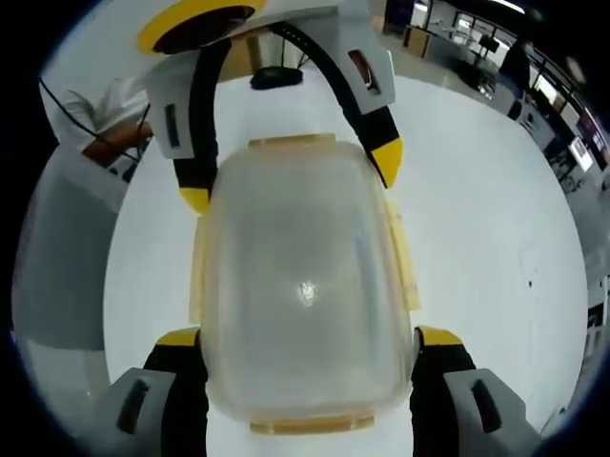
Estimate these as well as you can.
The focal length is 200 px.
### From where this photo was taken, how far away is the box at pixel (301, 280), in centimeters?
12.1 cm

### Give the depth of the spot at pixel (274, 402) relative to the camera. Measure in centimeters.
8.2 cm

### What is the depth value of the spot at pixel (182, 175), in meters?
0.101 m

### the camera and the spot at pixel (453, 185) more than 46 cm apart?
no

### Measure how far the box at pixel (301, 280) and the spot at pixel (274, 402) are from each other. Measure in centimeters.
7.8 cm

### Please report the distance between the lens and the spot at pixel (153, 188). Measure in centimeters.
21.2 cm

